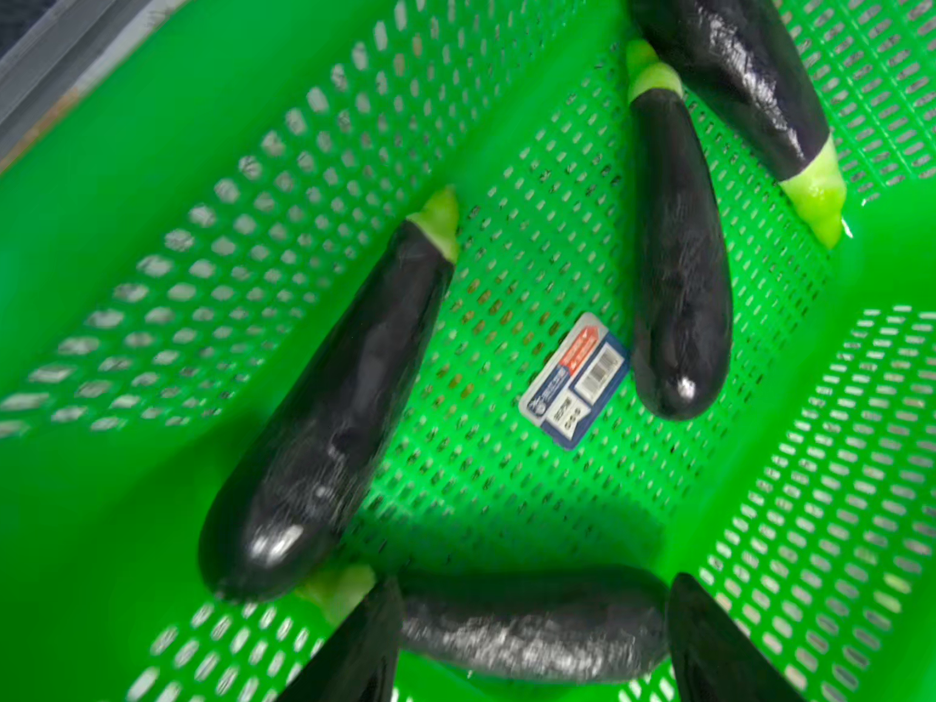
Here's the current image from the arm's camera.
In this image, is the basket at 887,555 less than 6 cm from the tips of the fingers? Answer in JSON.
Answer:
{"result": false}
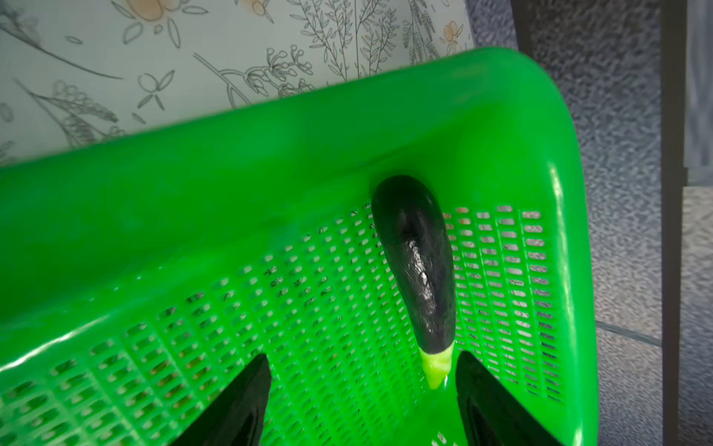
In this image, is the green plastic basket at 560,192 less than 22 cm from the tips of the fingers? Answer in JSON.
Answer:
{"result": true}
